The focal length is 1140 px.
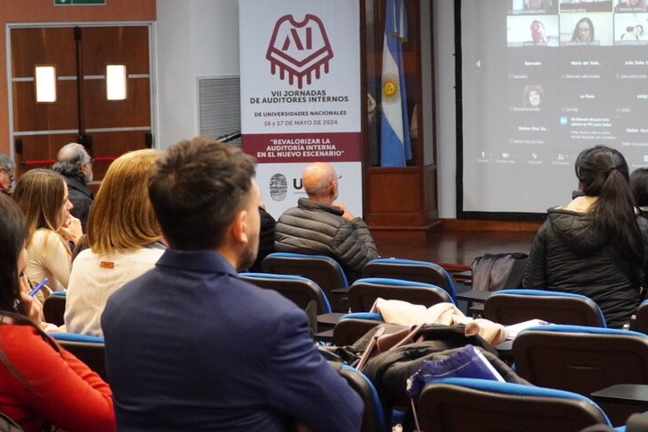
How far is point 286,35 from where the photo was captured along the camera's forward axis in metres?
10.6

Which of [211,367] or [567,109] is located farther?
[567,109]

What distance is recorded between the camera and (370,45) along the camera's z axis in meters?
10.7

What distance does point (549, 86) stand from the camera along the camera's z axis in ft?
35.2

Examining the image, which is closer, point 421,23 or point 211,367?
point 211,367

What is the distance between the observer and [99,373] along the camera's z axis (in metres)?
3.22

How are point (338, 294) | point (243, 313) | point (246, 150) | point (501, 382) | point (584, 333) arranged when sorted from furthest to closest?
point (246, 150), point (338, 294), point (584, 333), point (501, 382), point (243, 313)

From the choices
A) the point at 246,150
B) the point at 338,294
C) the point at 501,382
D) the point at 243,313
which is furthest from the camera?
the point at 246,150

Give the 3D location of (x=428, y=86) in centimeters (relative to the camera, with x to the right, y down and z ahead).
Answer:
(101, -125, 1107)

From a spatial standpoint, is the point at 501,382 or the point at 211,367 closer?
the point at 211,367

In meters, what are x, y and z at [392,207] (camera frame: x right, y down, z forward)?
(0.65, -0.08, 10.79)

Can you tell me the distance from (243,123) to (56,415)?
8298 mm

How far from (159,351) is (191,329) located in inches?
3.3

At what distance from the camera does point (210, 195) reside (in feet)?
7.08

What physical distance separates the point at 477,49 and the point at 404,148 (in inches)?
47.6

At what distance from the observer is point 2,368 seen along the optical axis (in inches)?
98.5

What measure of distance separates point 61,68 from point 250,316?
9157 millimetres

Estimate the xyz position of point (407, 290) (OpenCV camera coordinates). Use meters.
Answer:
(0.34, 0.30, 4.61)

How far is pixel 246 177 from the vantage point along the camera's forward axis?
2.20m

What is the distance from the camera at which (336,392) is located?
211cm

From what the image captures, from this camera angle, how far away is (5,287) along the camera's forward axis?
2.57 metres

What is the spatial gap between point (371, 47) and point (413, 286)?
637cm

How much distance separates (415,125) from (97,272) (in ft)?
24.1
